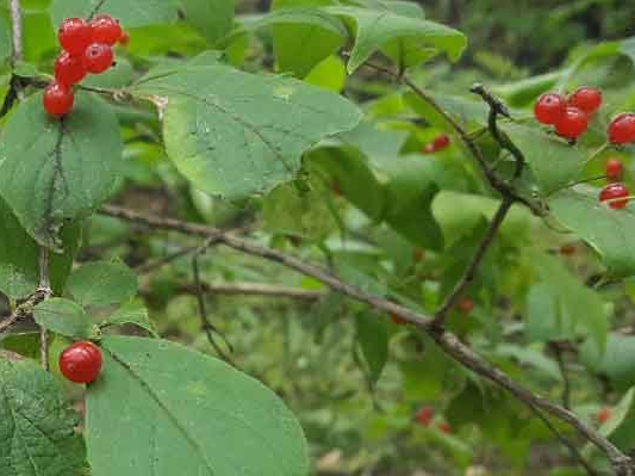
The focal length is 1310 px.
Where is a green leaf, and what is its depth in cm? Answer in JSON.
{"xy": [242, 125], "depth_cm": 25.0}
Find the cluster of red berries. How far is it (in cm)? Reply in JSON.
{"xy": [580, 116], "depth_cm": 27.9}
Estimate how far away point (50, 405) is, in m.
0.229
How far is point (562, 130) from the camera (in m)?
0.281
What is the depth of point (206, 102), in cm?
25.5
